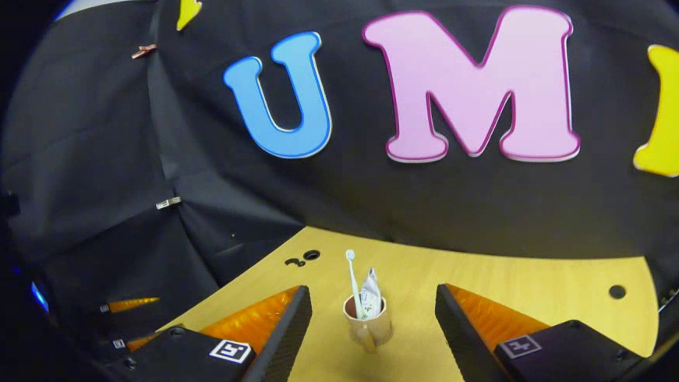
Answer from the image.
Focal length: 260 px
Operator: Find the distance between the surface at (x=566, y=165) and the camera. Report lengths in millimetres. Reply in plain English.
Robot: 305mm, roughly.
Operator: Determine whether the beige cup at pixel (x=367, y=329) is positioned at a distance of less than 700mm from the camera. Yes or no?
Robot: yes
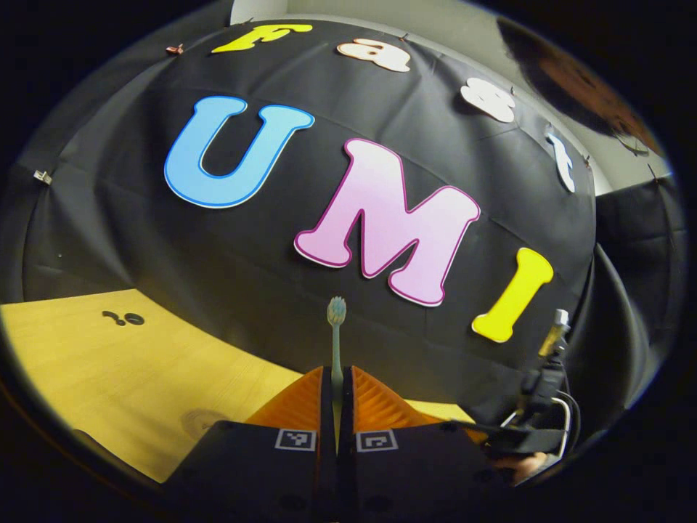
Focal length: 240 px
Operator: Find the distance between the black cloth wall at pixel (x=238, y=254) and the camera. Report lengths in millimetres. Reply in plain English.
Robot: 455mm, roughly.
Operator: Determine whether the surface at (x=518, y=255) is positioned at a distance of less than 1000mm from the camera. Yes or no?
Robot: yes
